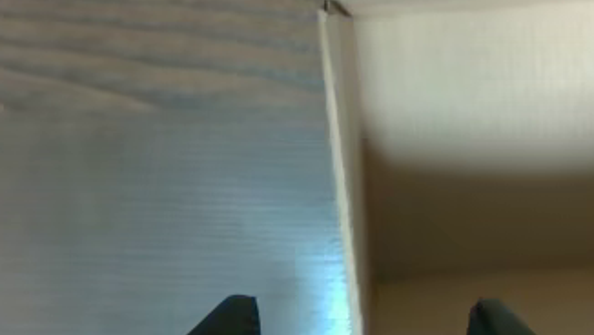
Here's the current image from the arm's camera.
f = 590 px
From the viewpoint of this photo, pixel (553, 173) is 10.8 inches away.
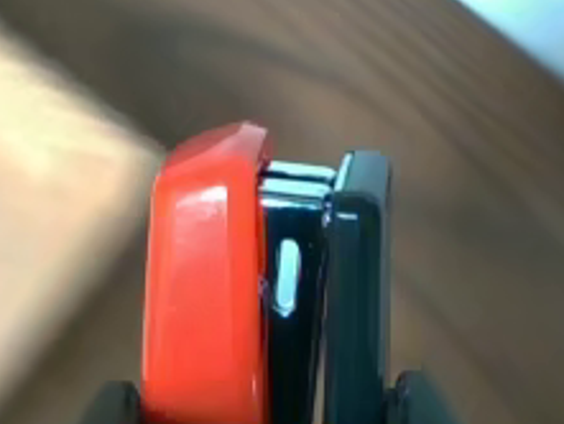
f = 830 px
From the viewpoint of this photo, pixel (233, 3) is 12.9 inches away.
